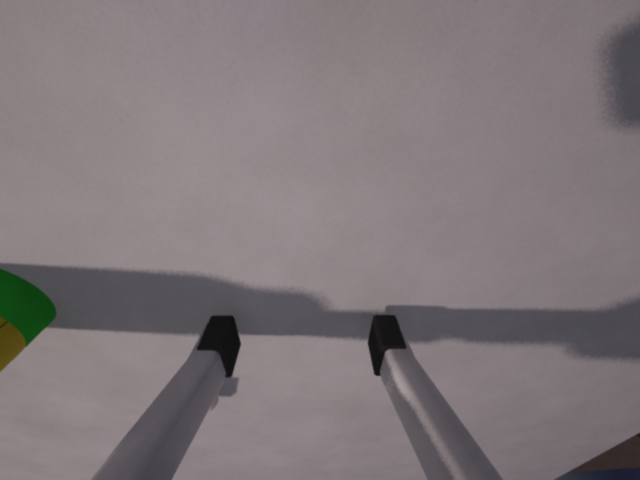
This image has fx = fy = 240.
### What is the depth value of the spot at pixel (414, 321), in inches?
About 4.9 inches.

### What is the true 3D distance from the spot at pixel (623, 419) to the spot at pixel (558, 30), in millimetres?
338 millimetres or so.

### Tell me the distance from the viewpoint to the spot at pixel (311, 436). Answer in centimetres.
I'd say 21.8 centimetres.

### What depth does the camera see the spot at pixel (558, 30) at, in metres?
It's roughly 0.059 metres from the lens.

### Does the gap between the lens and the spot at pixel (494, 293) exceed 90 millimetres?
yes

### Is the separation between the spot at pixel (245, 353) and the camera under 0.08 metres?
no

